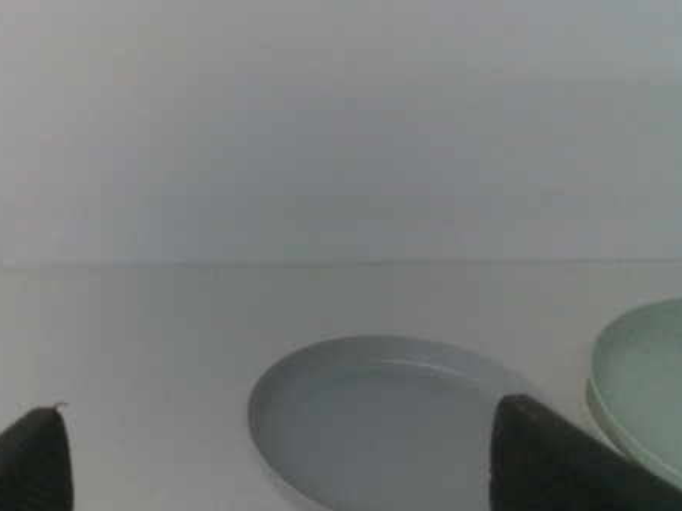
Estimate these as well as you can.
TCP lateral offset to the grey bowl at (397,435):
7.7 centimetres right.
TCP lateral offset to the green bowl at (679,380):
27.6 centimetres right.
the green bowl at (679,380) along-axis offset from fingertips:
29.9 centimetres.
